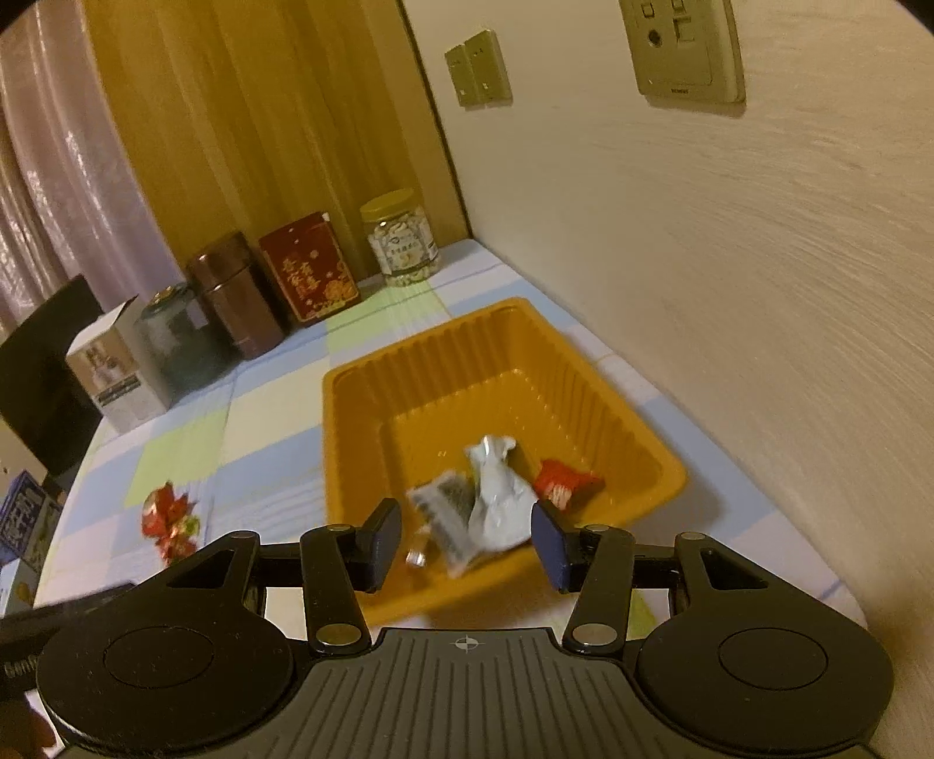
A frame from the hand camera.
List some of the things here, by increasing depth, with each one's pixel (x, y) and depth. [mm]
- clear plastic packet: [499, 519]; 278 mm
- clear plastic packet: [417, 556]; 290 mm
- red candy wrapper: [556, 481]; 296 mm
- clear plastic packet: [446, 502]; 309 mm
- beige wall socket: [476, 67]; 391 mm
- red candy wrapper: [166, 519]; 400 mm
- yellow plastic basket: [397, 417]; 434 mm
- white cardboard box: [109, 358]; 526 mm
- brown canister: [225, 274]; 569 mm
- red box: [304, 256]; 598 mm
- dark glass jar: [191, 350]; 600 mm
- plastic jar with yellow lid: [400, 237]; 620 mm

